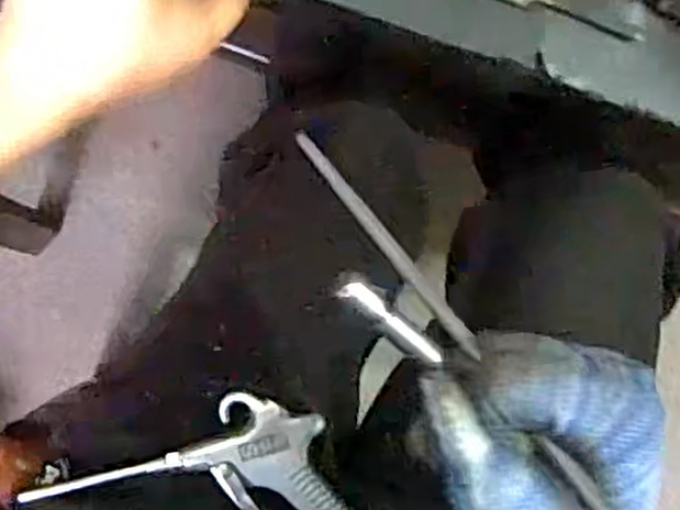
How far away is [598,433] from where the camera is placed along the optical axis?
249mm

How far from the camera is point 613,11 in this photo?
15.56 inches

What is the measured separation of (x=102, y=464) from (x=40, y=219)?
0.529 m

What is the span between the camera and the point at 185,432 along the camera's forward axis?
0.449 m

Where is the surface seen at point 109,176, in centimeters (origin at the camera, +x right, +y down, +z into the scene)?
(-27.5, -9.2, 94.1)

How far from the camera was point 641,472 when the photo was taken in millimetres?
251

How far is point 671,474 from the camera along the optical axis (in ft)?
3.460

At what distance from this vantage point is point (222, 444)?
442mm

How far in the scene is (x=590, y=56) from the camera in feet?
1.304

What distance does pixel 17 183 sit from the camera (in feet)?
2.939

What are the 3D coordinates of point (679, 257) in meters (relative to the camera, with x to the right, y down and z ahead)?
(0.186, 0.002, 0.473)

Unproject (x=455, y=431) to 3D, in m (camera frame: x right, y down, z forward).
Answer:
(0.031, 0.050, 0.234)

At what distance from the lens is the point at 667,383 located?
105.4cm
